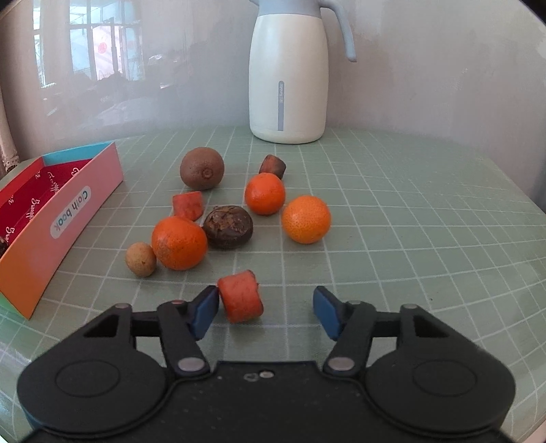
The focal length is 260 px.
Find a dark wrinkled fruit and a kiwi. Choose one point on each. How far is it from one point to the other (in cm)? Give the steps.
Dark wrinkled fruit: at (227, 226), depth ≈ 19.3 cm
Kiwi: at (201, 167), depth ≈ 24.5 cm
Difference across the image ≈ 7.0 cm
Depth difference = 24.5 − 19.3 = 5.2 cm
Straight-line distance = √(difference across the image² + depth difference²) = √(7.0² + 5.2²) = 8.7 cm
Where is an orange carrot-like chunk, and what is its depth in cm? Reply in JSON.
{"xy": [240, 296], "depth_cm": 13.8}
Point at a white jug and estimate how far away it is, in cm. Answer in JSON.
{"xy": [288, 78], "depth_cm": 30.9}
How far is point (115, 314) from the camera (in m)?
0.07
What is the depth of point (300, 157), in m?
0.34
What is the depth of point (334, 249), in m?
0.20
